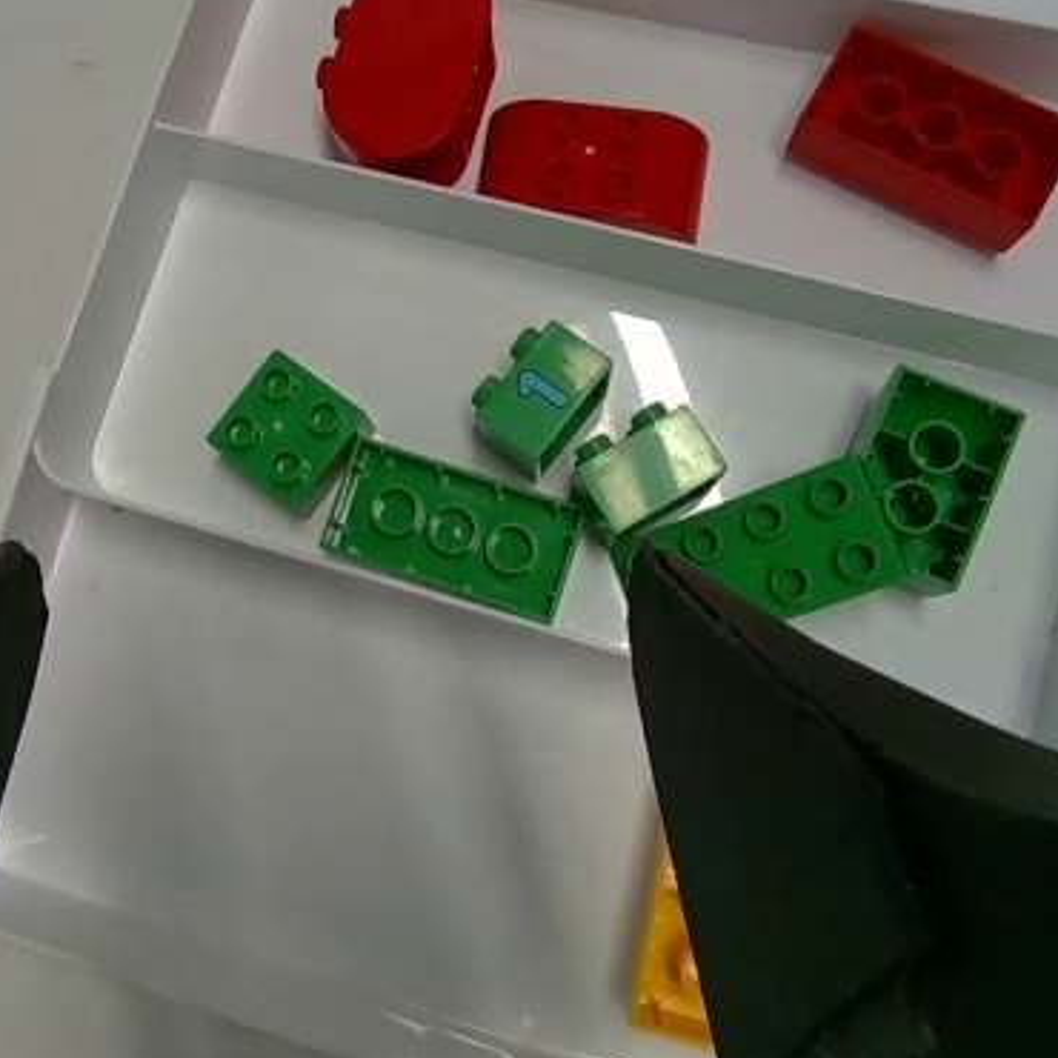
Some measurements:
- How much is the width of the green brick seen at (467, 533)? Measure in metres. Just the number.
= 0.032
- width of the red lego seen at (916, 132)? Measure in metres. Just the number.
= 0.037
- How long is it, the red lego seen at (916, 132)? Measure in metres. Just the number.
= 0.064
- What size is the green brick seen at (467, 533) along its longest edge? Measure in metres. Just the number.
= 0.063
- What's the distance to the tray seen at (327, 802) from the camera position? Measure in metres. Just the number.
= 0.297
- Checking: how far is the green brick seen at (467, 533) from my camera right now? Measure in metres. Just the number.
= 0.295
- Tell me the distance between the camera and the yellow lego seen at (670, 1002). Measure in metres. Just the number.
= 0.257
